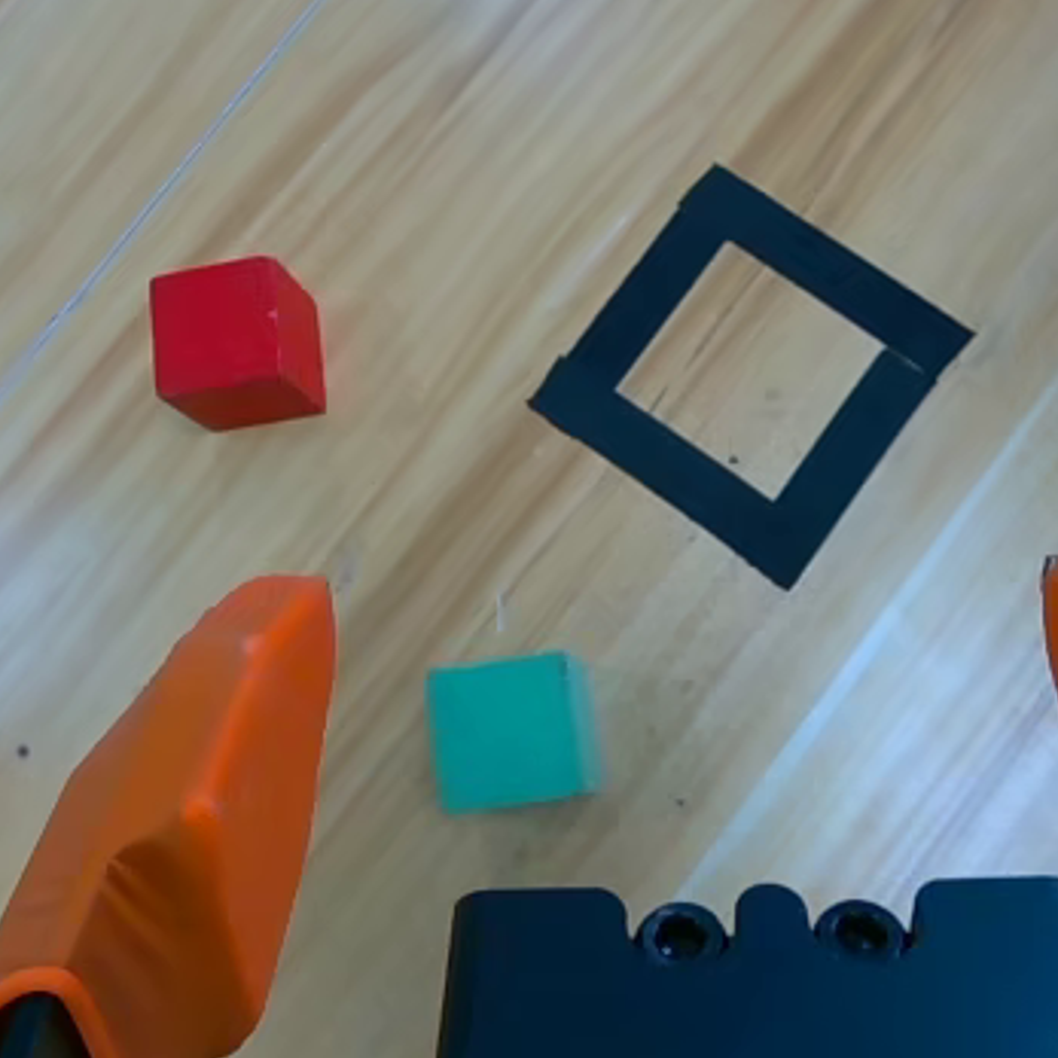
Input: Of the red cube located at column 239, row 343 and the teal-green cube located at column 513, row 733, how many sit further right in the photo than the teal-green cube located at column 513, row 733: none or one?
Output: None
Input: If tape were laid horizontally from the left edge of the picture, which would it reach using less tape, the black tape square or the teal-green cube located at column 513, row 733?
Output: The teal-green cube
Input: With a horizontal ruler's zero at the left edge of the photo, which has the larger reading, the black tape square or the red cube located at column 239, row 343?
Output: The black tape square
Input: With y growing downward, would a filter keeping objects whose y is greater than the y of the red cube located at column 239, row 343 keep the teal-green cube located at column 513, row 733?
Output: Yes
